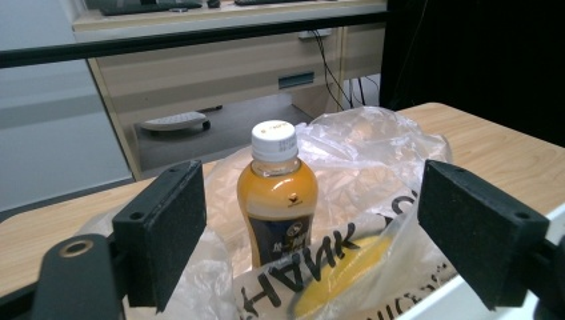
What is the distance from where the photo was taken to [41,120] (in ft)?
3.66

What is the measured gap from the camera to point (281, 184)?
191 mm

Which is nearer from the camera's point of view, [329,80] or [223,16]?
[223,16]

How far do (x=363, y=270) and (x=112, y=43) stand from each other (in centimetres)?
95.6

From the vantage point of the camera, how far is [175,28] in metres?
1.15

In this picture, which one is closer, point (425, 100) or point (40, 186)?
point (40, 186)

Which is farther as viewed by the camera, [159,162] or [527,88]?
[159,162]

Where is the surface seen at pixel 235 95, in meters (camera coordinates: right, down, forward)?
(-0.239, -0.324, 1.444)

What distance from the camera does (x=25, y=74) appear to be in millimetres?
1033

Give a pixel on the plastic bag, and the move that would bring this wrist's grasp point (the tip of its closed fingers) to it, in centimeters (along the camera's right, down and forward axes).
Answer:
[373, 166], offset (7.5, -0.2, 15.7)

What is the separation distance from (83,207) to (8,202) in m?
1.20

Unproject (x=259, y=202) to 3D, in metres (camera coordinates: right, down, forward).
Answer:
(-0.016, 0.028, 0.192)

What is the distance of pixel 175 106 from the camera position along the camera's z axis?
4.404 feet

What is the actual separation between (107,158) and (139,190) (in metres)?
1.05

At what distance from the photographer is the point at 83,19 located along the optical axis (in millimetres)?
1131

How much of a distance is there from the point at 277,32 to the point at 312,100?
0.93 meters

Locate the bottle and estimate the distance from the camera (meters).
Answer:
(276, 194), 0.190 meters

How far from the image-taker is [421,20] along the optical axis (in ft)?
4.16

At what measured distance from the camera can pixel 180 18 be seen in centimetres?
116.2
